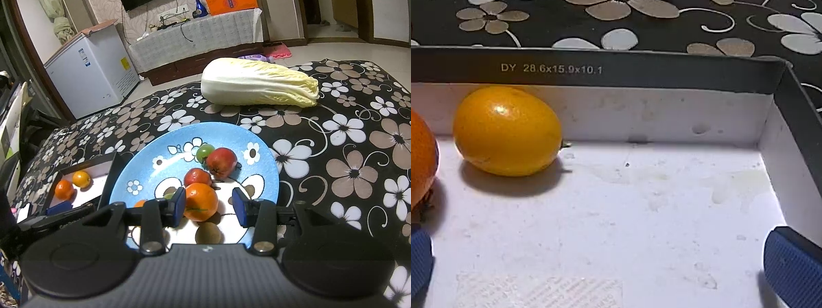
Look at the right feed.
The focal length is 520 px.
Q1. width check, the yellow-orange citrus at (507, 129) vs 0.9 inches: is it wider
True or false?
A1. true

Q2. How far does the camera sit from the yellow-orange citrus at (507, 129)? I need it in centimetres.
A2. 16.8 centimetres

